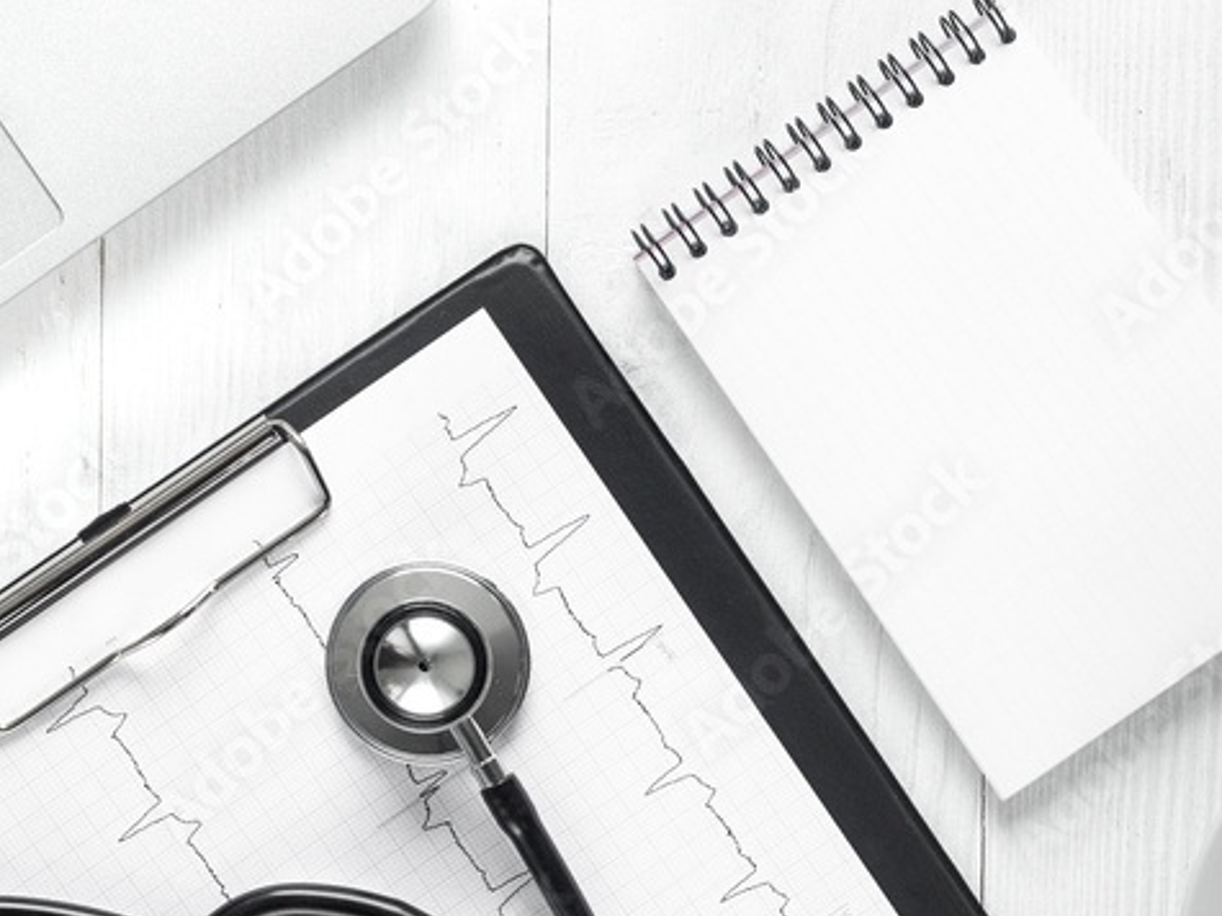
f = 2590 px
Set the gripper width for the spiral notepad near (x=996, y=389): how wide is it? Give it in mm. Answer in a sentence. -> The spiral notepad near (x=996, y=389) is approximately 111mm in width.
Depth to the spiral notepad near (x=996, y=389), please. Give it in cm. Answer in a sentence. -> The estimated depth of the spiral notepad near (x=996, y=389) from the camera is 61.0cm.
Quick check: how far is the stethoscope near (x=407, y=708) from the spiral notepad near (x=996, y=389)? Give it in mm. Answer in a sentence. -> In the real scene, the stethoscope near (x=407, y=708) and the spiral notepad near (x=996, y=389) are separated by 157mm, point to point.
